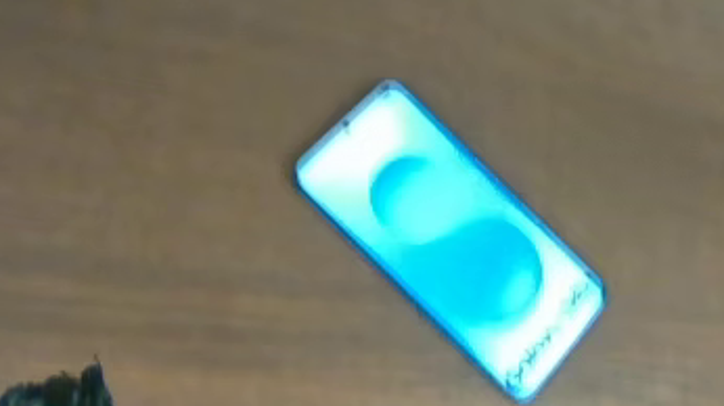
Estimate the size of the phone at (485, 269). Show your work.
Real size ≈ 16.2 cm
Opposite edges: (337, 123), (570, 353)
Size in pixels = sqrt((570 - 337)^2 + (353 - 123)^2) = 327 px
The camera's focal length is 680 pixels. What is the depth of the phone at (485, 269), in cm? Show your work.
Depth = focal length * real size / size in pixels = 680 * 16.2 / 327 = 33.7 cm
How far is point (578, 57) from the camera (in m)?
0.40
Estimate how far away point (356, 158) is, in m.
0.34
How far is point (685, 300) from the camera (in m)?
0.37
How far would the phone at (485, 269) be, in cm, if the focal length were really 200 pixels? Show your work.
Depth = focal length * real size / size in pixels = 200 * 16.2 / 327 = 9.9 cm
